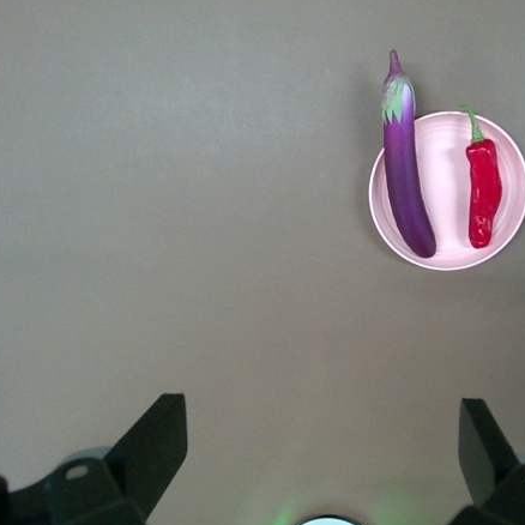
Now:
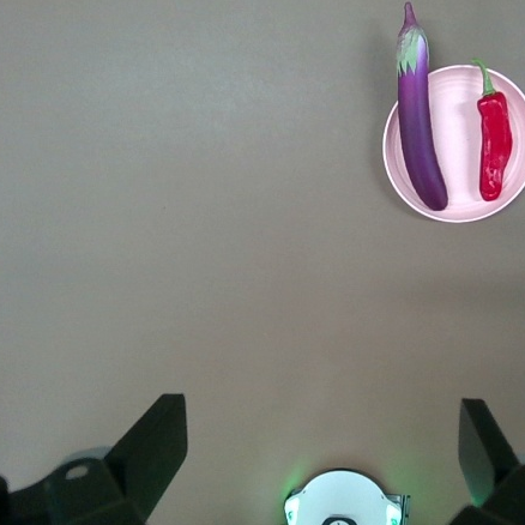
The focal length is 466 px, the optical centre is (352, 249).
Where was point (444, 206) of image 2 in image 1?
[432, 253]
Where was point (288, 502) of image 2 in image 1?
out of view
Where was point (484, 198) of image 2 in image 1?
[474, 245]
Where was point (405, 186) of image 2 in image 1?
[393, 232]
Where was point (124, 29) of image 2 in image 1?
[106, 72]
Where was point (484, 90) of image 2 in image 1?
[473, 137]
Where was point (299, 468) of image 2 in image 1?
[285, 515]
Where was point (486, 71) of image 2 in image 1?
[474, 118]
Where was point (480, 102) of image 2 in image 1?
[468, 149]
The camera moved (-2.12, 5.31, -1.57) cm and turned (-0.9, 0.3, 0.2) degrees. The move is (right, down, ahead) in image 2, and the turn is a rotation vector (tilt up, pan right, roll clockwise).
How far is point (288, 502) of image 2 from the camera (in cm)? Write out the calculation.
Same point in image 1: out of view, so can't triangulate
Estimated depth ≈ 74.5 cm
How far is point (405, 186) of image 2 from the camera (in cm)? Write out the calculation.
Same point in image 1: (393, 232)
Lens distortion: small
With the camera's turn undone = (393, 232) rotated by (0.9, -0.3, -0.2) degrees = (390, 225)
Disparity in y = 225 − 186 = 39 px
Pixels from centre = 225 − 249 = -24 px
Depth = (focal length × move down − pixels from centre × move ahead) ÷ disparity = (466 × 5.31 − (-24) × (-1.57)) ÷ 39 = (2474.46 − 37.68) ÷ 39 = 2436.78 ÷ 39 = 62.5 cm
